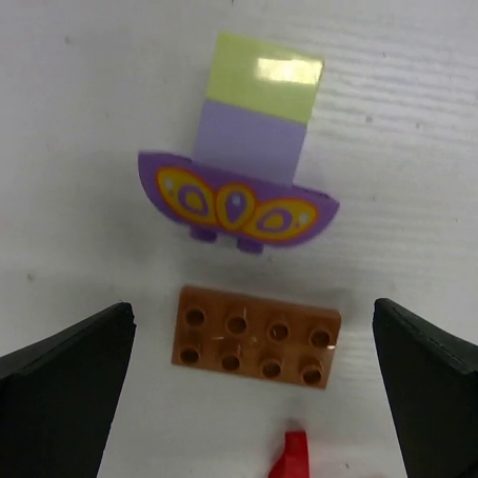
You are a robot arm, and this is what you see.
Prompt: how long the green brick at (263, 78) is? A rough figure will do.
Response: 3 centimeters

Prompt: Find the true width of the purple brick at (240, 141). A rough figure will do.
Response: 2 centimeters

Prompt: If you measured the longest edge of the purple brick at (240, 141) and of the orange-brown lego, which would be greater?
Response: the orange-brown lego

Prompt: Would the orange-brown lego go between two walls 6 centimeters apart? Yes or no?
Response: yes

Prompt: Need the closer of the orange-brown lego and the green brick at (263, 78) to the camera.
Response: the green brick

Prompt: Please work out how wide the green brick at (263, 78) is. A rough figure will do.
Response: 2 centimeters

